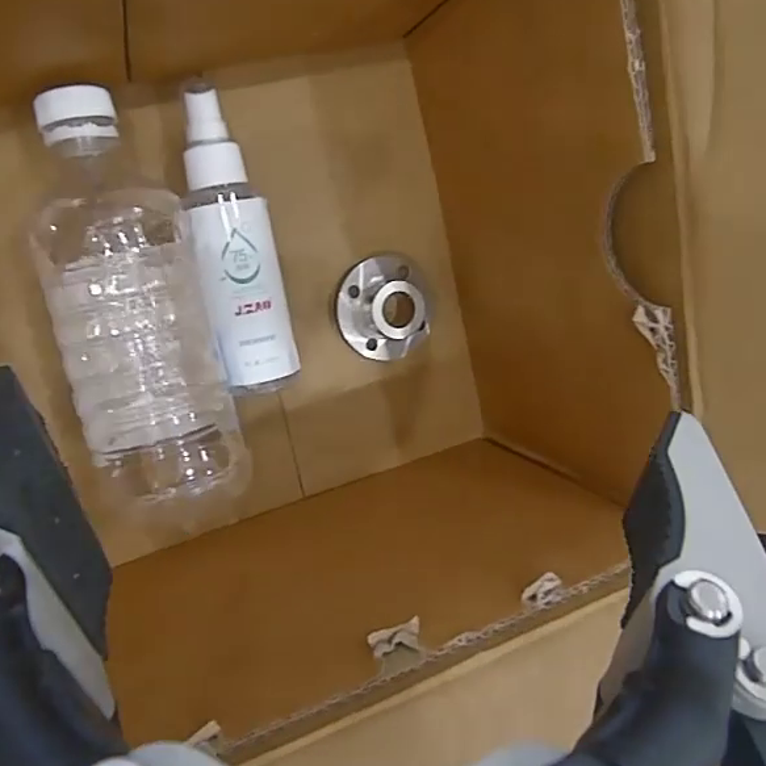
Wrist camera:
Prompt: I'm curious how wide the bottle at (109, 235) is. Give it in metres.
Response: In reality, the bottle at (109, 235) is 0.063 m wide.

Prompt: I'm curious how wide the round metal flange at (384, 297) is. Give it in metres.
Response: In reality, the round metal flange at (384, 297) is 0.046 m wide.

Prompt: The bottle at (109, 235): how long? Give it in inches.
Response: The true length of the bottle at (109, 235), not its pixel size, is 7.2 in.

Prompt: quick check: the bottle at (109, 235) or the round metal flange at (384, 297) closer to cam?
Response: Between the bottle at (109, 235) and the round metal flange at (384, 297), the one more in the foreground is the bottle.

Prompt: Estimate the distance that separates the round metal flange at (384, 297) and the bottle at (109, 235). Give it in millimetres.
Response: The real-world distance between the round metal flange at (384, 297) and the bottle at (109, 235) is approximately 128 mm.

